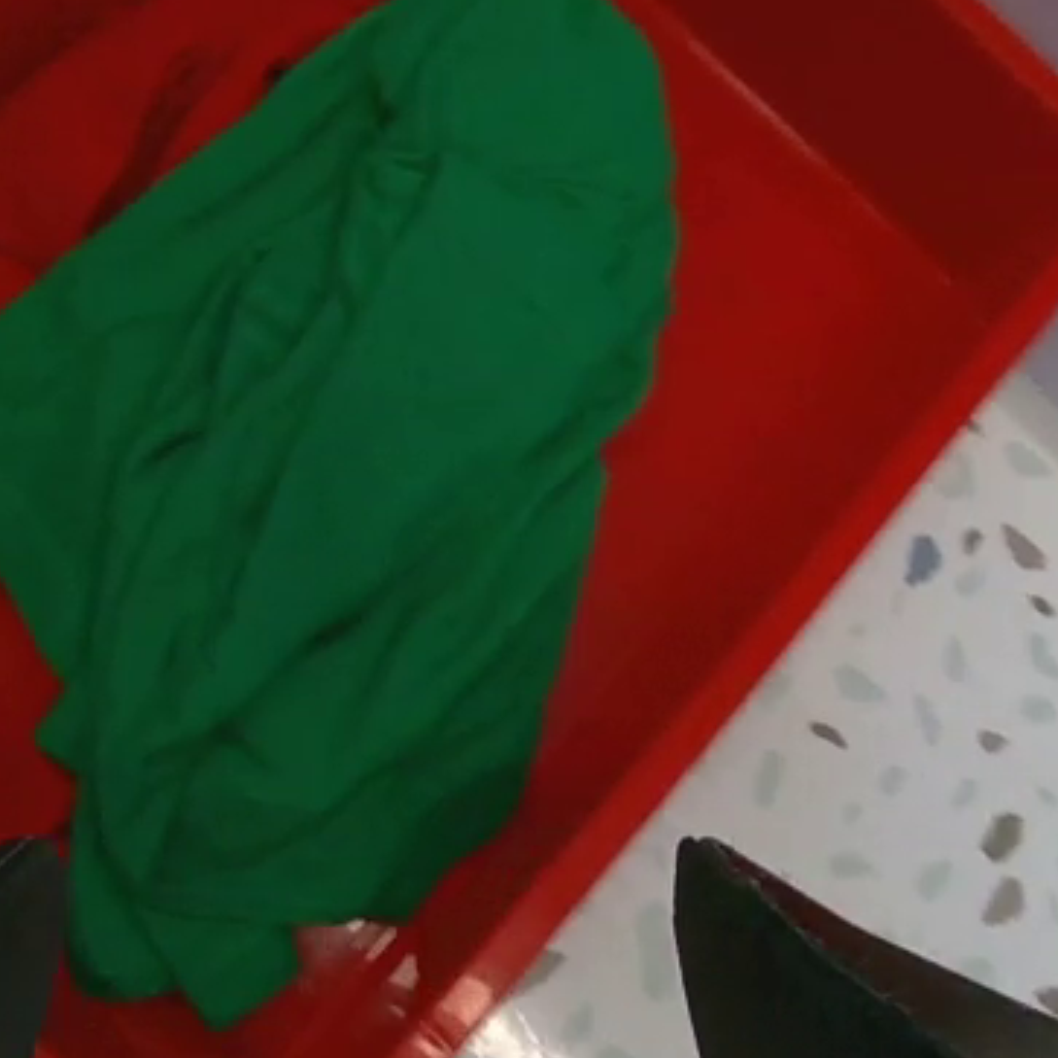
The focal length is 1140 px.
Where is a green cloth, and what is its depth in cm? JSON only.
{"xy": [269, 459], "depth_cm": 30.8}
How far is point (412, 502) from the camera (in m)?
0.31
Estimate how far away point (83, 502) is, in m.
0.32
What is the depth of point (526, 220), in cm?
33.0
